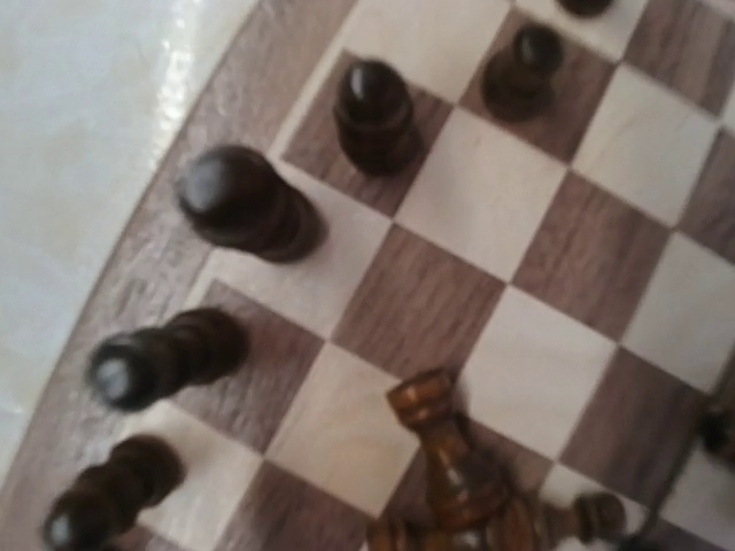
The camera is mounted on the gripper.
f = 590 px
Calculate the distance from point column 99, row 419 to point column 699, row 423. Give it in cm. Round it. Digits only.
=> 14
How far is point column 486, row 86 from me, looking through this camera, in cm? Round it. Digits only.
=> 13
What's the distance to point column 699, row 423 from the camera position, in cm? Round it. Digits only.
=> 13
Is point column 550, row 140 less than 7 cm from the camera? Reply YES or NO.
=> NO
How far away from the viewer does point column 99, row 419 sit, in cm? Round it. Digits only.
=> 13
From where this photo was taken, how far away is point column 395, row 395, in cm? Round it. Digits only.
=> 12
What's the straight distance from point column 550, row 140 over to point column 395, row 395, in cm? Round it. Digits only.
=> 7
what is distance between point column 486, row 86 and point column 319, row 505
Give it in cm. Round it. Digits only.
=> 10
